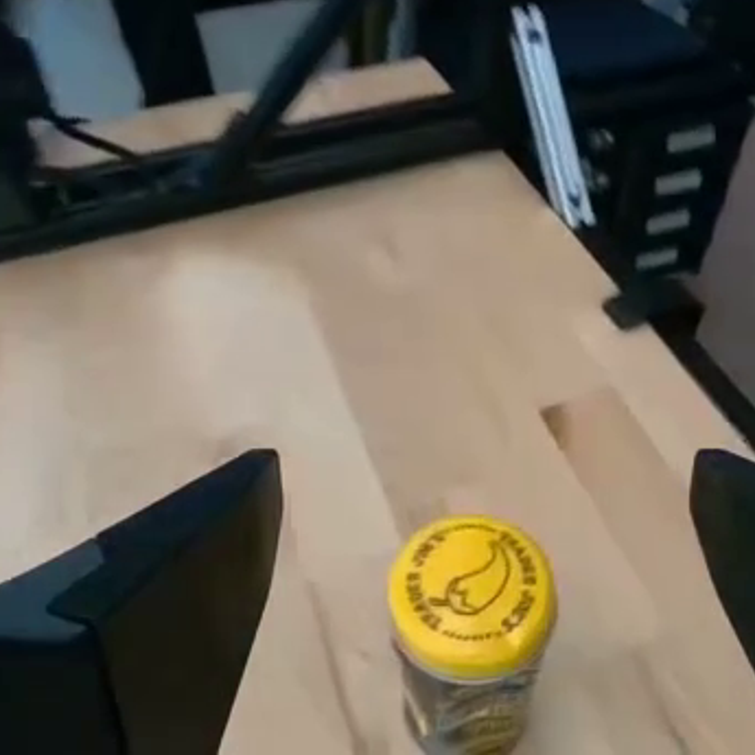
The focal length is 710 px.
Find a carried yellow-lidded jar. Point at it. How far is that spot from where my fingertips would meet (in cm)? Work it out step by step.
Where the fingertips would meet: at (485, 492), depth ≈ 11.0 cm
Carried yellow-lidded jar: at (473, 605), depth ≈ 19.9 cm
Forward = object depth − fingertip depth = 19.9 − 11.0 = 8.9 cm
Right of the fingertips ≈ 0.5 cm
Down from the fingertips ≈ 4.7 cm
Distance = √(forward² + right² + down²) = √(8.9² + 0.5² + 4.7²) = 10.1 cm
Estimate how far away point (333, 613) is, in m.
0.31
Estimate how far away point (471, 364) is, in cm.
40.4
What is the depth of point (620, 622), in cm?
30.0
